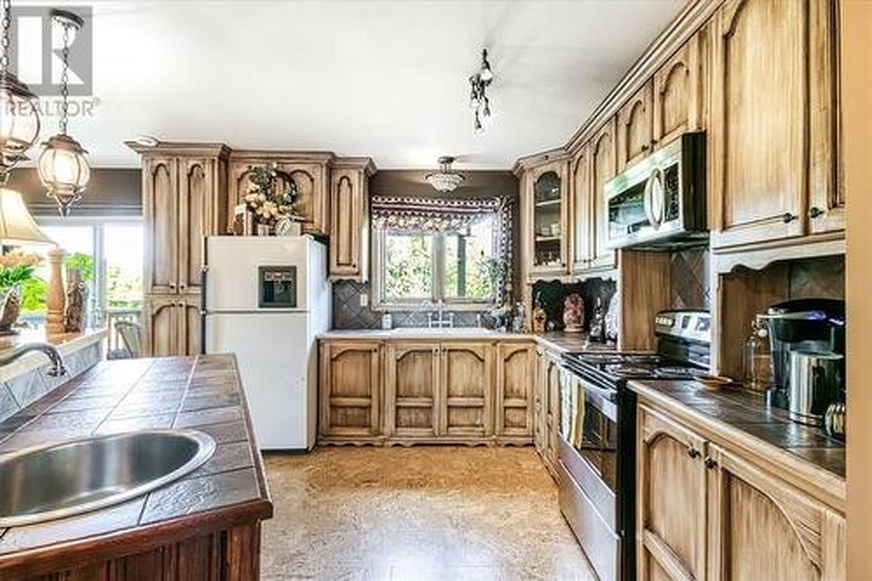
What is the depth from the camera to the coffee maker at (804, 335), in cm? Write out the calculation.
Edges: (788, 299), (788, 408)
Real size parallel to the image plane ≈ 32.3 cm
Size in the image = 408 - 299 = 109 px
Focal length ≈ 480 px
Depth = focal length × real size / size in the image = 480 × 32.3 / 109 = 142.2 cm
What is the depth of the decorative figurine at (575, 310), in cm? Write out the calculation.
Edges: (573, 292), (573, 332)
Real size parallel to the image plane ≈ 34.2 cm
Size in the image = 332 - 292 = 40 px
Depth = focal length × real size / size in the image = 480 × 34.2 / 40 = 410.4 cm
